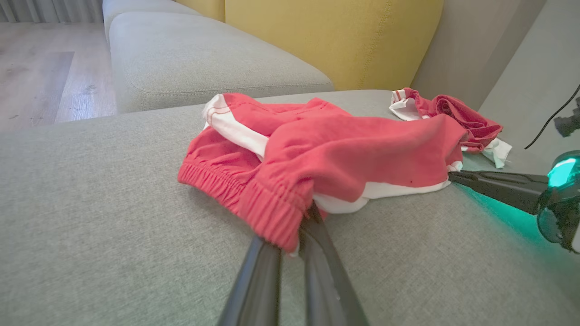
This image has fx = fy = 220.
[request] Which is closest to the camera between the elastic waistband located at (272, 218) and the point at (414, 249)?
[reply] elastic waistband located at (272, 218)
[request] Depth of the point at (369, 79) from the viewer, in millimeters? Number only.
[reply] 684
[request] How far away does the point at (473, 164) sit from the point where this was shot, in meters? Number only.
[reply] 0.291
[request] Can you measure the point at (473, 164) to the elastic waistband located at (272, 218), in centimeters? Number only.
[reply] 32.9
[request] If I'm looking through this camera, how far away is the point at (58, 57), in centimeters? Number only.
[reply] 138.0
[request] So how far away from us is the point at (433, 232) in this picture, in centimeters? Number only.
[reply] 18.2
